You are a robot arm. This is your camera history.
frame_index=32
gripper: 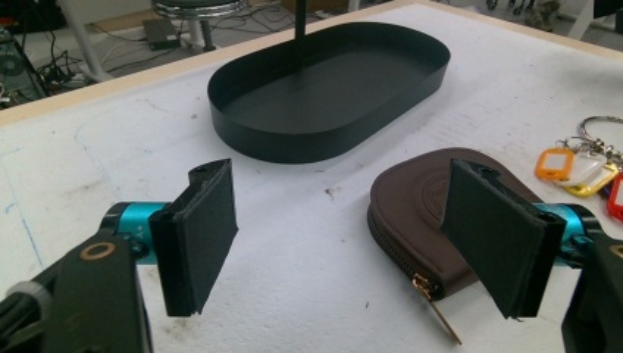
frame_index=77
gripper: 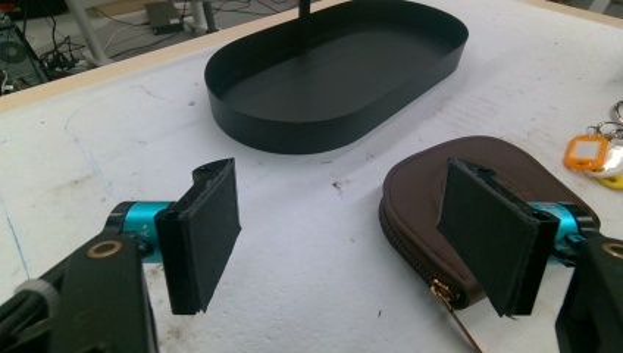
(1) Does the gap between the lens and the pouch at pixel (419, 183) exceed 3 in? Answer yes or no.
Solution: Yes
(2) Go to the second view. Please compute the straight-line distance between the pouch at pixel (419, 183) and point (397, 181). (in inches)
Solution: 0.5 in
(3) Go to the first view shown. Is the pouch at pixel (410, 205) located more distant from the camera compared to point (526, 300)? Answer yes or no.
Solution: Yes
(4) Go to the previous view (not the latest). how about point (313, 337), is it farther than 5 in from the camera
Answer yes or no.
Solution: Yes
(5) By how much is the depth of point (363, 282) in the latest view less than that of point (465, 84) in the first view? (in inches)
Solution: 7.9 in
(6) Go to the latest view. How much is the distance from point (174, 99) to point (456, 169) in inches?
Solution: 10.5 in
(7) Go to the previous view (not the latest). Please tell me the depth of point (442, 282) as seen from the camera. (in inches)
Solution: 6.5 in
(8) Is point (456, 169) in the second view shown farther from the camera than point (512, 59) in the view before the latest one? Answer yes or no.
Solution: No
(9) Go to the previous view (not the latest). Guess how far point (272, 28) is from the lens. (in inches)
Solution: 88.0 in
